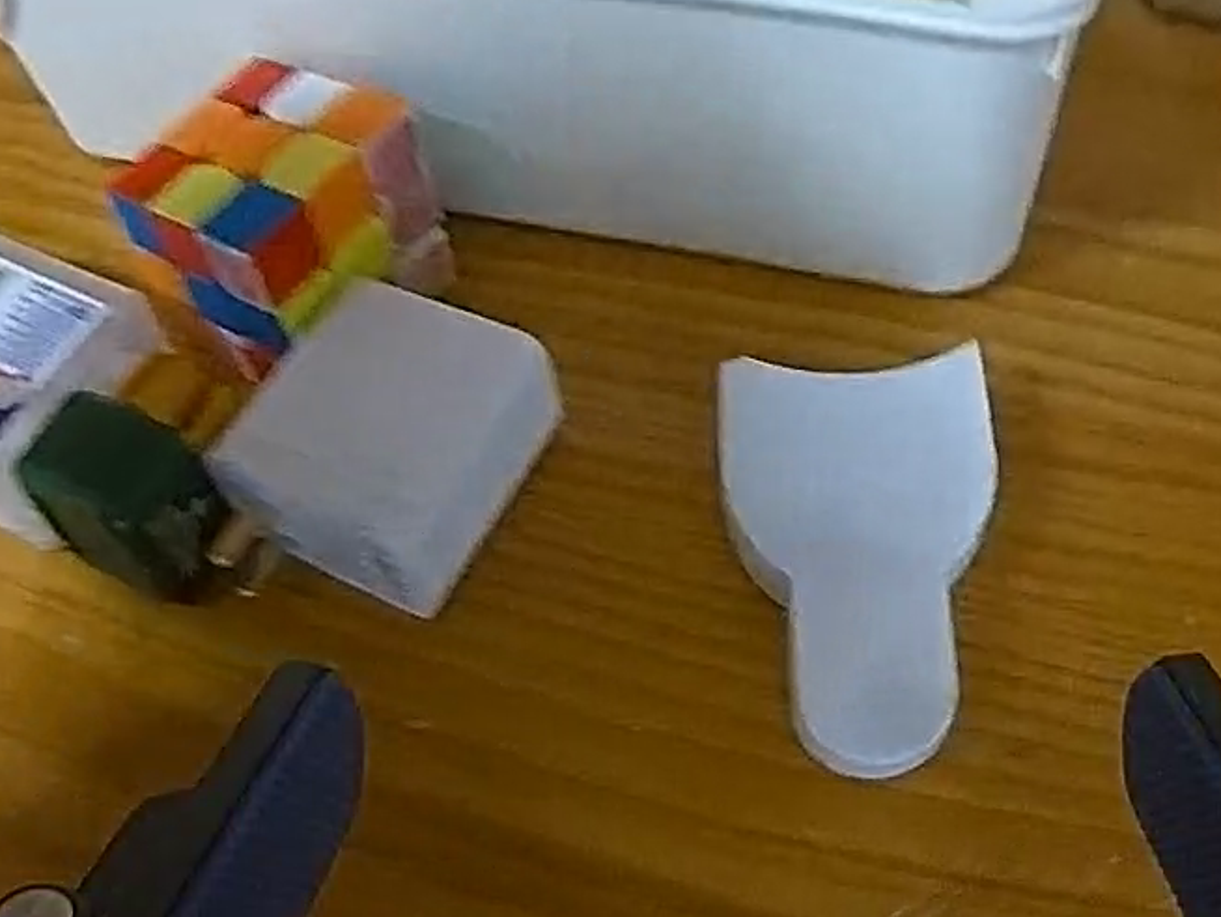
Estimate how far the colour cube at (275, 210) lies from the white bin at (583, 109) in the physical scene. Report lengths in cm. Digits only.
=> 7.2
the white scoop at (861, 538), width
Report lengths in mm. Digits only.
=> 42
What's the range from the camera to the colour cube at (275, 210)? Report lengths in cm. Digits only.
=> 22.5
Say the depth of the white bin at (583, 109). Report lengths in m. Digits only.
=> 0.251
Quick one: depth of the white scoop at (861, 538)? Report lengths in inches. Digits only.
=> 8.3
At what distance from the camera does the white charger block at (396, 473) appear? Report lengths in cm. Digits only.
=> 21.2
